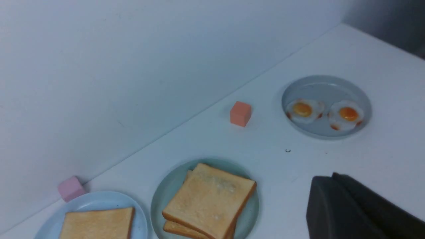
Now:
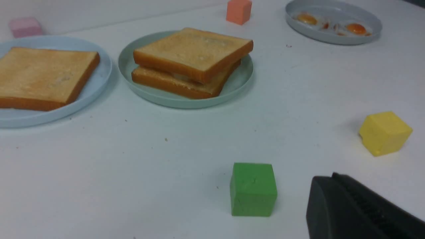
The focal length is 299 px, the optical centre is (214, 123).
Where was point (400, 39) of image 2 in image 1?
[390, 118]
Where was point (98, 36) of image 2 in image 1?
[127, 172]
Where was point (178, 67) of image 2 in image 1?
[199, 229]
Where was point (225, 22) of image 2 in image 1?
[229, 124]
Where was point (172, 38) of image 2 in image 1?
[189, 183]
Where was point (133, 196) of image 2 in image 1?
out of view
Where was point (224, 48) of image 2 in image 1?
[233, 197]
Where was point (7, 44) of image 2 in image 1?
[62, 210]
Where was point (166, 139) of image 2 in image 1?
out of view
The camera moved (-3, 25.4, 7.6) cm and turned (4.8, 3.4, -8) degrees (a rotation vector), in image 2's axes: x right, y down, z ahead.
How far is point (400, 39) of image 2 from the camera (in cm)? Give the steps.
In image 1: (390, 118)
Lens distortion: small
With the camera's turn undone = (390, 118) rotated by (-4.8, -3.4, 8) degrees = (365, 165)
Disparity in y = 165 - 39 = 126 px
Pixels from centre = 165 - 123 = 42 px
Depth = (focal length * move down - pixels from centre * move ahead) / disparity = (299 * 25.4 - 42 * 7.6) / 126 = (7594.6 - 319.2) / 126 = 7275.4 / 126 = 57.7 cm
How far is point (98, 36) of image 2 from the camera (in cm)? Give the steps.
In image 1: (127, 172)
Lens distortion: small
With the camera's turn undone = (127, 172) rotated by (-4.8, -3.4, 8) degrees = (98, 185)
Disparity in y = 185 - 36 = 149 px
Pixels from centre = 185 - 123 = 62 px
Depth = (focal length * move down - pixels from centre * move ahead) / disparity = (299 * 25.4 - 62 * 7.6) / 149 = (7594.6 - 471.2) / 149 = 7123.4 / 149 = 47.8 cm
